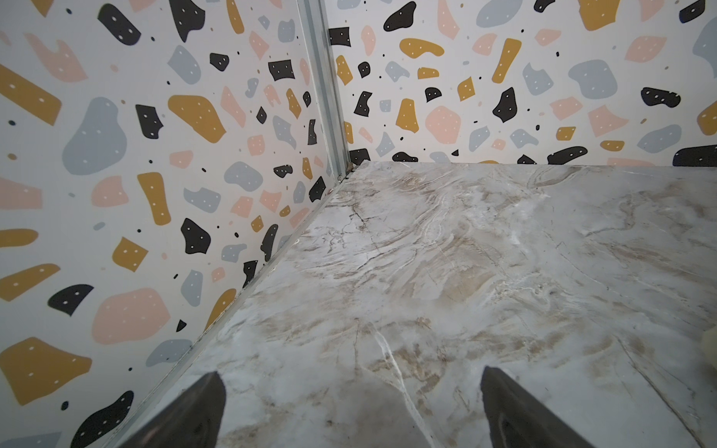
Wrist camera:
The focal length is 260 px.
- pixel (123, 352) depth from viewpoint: 24 cm
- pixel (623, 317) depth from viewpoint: 20 cm
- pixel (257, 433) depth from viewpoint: 18 cm
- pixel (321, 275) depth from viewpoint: 29 cm
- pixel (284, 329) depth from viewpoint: 24 cm
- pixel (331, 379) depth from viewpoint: 20 cm
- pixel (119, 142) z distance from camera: 23 cm
